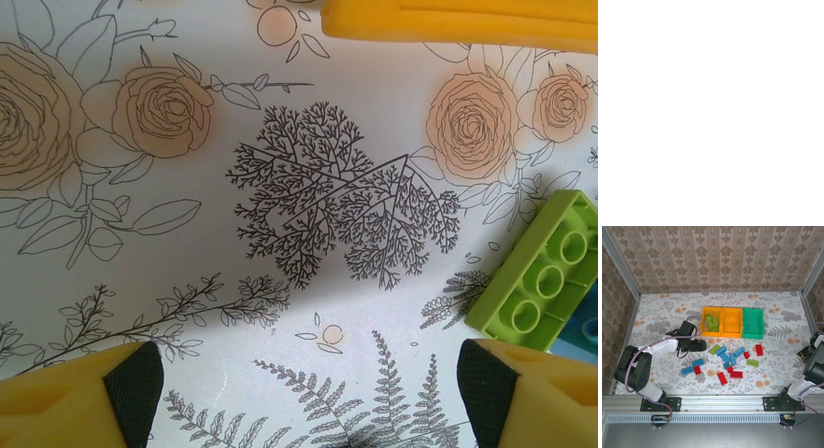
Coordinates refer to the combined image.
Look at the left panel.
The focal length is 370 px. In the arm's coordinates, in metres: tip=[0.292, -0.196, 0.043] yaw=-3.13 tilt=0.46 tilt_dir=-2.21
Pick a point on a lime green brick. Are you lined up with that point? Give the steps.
Lime green brick: at (547, 281)
Going straight down, the gripper lands at: (282, 319)
Error right in the image ≈ 0.102 m
Error up in the image ≈ 0.007 m
Image right, in the arm's axes = (cos(yaw), sin(yaw)) = (cos(-3.13), sin(-3.13)) = (-1.000, -0.012)
Image up, in the arm's axes = (-sin(yaw), cos(yaw)) = (0.012, -1.000)
Move = error right × image right + error up × image up = 0.102 × (-1.000, -0.012) + 0.007 × (0.012, -1.000) = (-0.102, -0.008) m
New position = tip + move = (0.292, -0.196) + (-0.102, -0.008) = (0.190, -0.204) m
Length of the move = √((-0.102)² + (-0.008)²) = 0.102 m
Lined up (within 0.02 m)? 0.102 ≥ 0.02, so no
